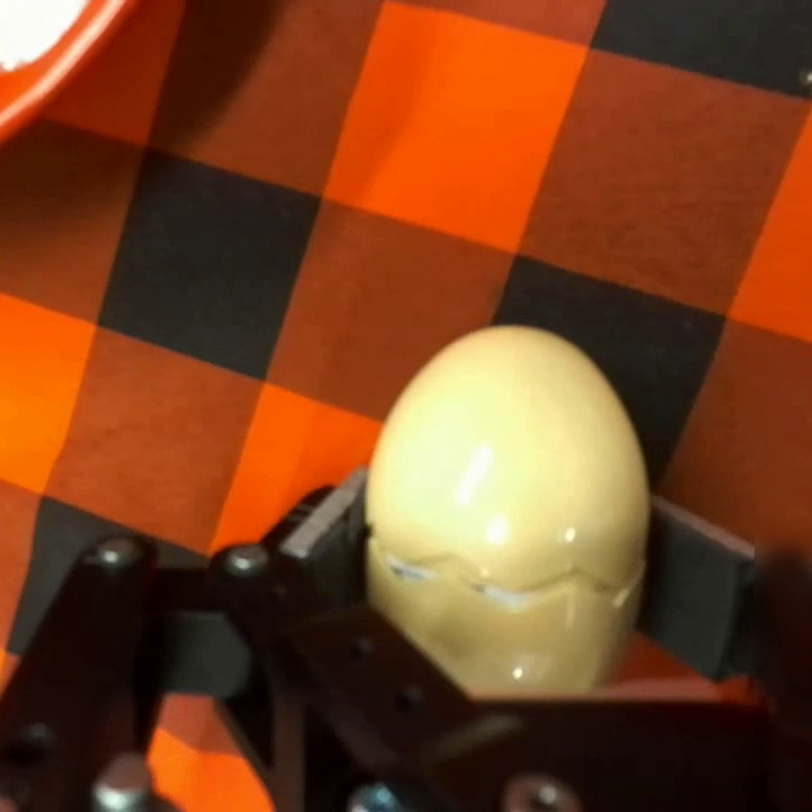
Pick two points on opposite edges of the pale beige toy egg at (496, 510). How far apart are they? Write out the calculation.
True size ≈ 4.8 cm
Edges: (364, 510), (650, 510)
Size in pixels = 650 - 364 = 286 px
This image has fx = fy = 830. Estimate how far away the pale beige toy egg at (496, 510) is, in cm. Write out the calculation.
Depth = focal length · true size / size in pixels = 830 · 4.8 / 286 = 13.9 cm
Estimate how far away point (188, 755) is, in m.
0.192
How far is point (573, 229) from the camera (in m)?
0.170
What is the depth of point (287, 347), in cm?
18.5
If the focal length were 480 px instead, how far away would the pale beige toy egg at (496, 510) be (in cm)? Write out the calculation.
Depth = focal length · true size / size in pixels = 480 · 4.8 / 286 = 8.1 cm
